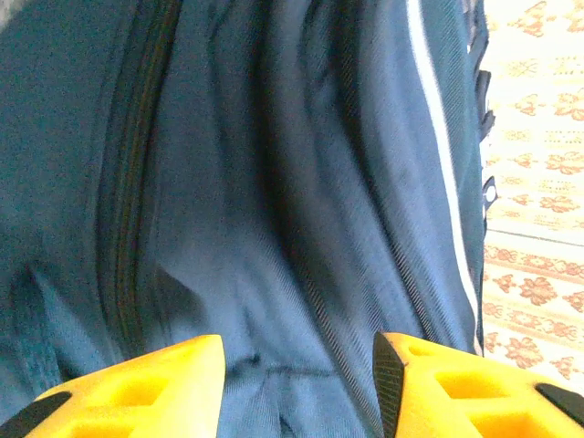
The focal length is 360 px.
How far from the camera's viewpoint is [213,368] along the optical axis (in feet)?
0.272

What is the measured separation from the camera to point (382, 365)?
8.6cm

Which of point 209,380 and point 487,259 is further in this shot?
point 487,259

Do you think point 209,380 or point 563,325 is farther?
point 563,325

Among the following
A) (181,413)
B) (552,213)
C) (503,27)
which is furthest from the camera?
(552,213)

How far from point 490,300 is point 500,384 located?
87.4cm

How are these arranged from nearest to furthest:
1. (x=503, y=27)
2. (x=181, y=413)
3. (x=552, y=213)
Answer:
(x=181, y=413)
(x=503, y=27)
(x=552, y=213)

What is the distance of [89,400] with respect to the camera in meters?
0.061

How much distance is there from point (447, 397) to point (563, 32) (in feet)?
1.680

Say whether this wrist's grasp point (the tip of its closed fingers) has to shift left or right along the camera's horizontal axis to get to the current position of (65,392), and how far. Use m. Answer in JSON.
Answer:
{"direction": "left", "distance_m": 0.043}

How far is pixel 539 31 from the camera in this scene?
1.372 feet

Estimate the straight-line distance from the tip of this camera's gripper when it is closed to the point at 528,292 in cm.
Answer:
87.7

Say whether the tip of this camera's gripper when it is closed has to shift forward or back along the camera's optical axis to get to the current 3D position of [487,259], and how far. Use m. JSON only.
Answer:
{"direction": "forward", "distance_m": 0.767}

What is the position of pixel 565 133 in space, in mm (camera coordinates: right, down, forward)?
(409, -130, 533)

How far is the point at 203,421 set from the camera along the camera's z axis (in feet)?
0.242

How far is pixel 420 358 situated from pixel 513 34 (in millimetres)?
504

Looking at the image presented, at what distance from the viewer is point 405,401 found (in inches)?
2.78

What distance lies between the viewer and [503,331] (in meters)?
0.776

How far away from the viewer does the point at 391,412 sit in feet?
0.263

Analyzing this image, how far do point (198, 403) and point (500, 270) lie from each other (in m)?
0.921

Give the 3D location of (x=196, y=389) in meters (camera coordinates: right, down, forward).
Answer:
(-0.019, 0.033, 0.069)

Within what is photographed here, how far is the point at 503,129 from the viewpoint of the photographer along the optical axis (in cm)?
57.8

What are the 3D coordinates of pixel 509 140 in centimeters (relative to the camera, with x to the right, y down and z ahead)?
(36.2, -13.3, 59.5)

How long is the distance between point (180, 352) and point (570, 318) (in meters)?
0.902

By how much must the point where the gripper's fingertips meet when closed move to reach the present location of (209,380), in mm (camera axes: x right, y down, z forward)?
(-21, 1, -15)

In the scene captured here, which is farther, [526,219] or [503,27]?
[526,219]

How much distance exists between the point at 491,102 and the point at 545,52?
107mm
